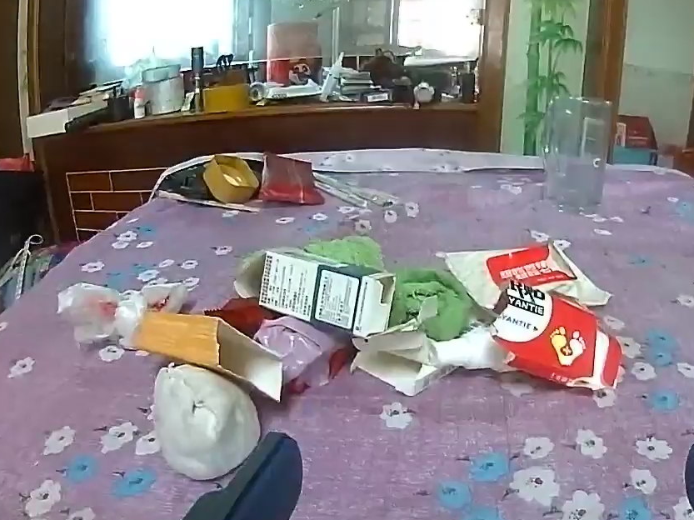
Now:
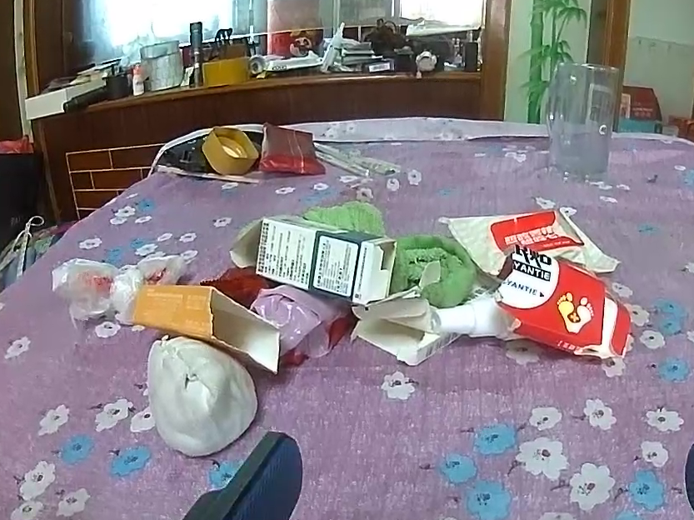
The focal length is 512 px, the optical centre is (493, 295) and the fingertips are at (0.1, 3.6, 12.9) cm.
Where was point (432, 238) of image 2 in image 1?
[430, 272]
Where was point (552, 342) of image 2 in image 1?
[545, 375]
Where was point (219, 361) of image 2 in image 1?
[224, 389]
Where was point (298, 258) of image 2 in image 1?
[300, 291]
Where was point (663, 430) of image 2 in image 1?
[652, 458]
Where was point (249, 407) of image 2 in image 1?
[252, 433]
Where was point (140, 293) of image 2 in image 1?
[145, 320]
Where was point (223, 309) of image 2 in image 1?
[228, 339]
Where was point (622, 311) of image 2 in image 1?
[613, 343]
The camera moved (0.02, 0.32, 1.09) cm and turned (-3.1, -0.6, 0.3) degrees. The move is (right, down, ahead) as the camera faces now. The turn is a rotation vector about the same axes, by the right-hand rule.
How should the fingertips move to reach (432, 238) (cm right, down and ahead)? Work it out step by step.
Same point in image 1: (430, 272)
Lens distortion: small
Without the rotation = (430, 272) rotated by (3.1, 0.6, -0.3) degrees = (435, 245)
Shift in y = 245 - 238 = 7 px, too small to triangulate
Depth by eye ≈ 34.8 cm
Right of the camera = (x - centre x) × depth / focal length = (432 - 493) × 34.8 / 512 = -4.1 cm
Down from the camera = (y - centre y) × depth / focal length = (238 - 295) × 34.8 / 512 = -3.9 cm
Offset = (right, down, depth) - fingertips = (-4.1, -3.9, 34.8) - (0.1, 3.6, 12.9) = (-4.2, -7.5, 21.9) cm
Between the fingers? no
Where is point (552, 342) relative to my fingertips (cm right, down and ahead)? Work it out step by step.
Same point in image 1: (545, 375)
Lens distortion: small
Without the rotation = (545, 375) rotated by (3.1, 0.6, -0.3) degrees = (550, 347)
Shift in y = 347 - 342 = 5 px, too small to triangulate
Depth by eye ≈ 29.2 cm
Right of the camera = (x - centre x) × depth / focal length = (552 - 493) × 29.2 / 512 = 3.4 cm
Down from the camera = (y - centre y) × depth / focal length = (342 - 295) × 29.2 / 512 = 2.7 cm
Offset = (right, down, depth) - fingertips = (3.4, 2.7, 29.2) - (0.1, 3.6, 12.9) = (3.3, -0.9, 16.3) cm
Between the fingers? no
